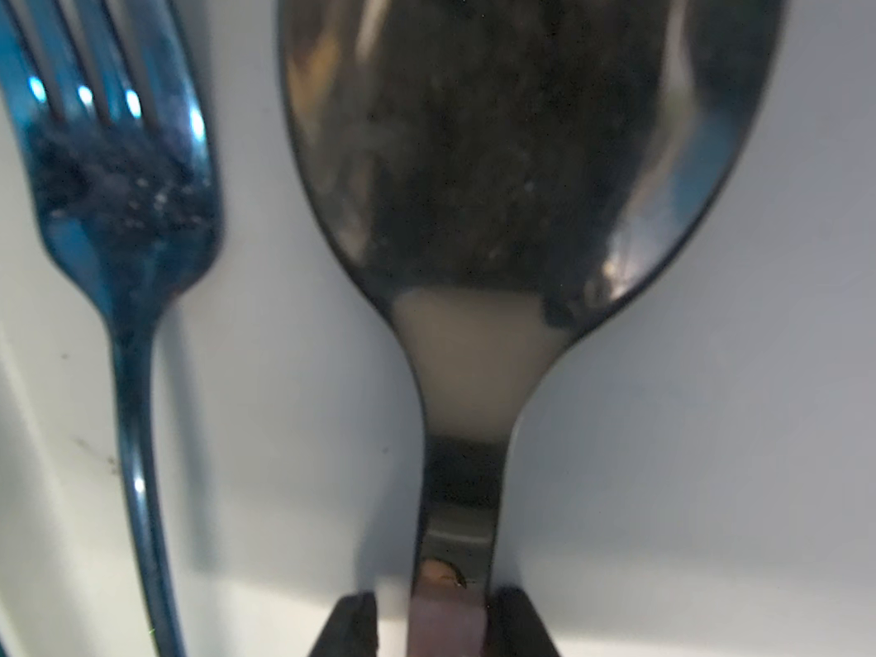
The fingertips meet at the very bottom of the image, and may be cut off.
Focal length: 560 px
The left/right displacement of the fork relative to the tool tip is 4 cm to the left.
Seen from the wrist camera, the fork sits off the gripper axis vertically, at 8 cm up.
